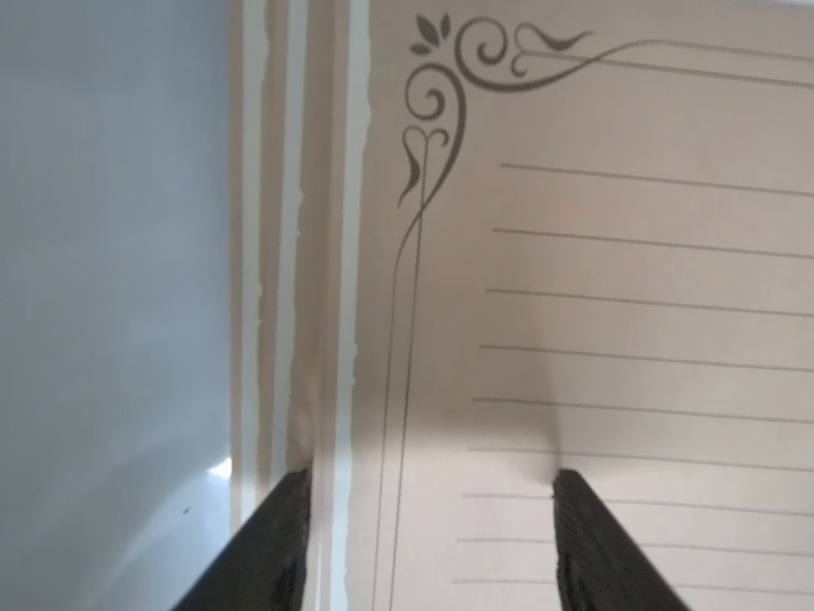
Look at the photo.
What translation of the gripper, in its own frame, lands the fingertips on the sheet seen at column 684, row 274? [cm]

5.1 right, 4.6 up, 1.2 forward

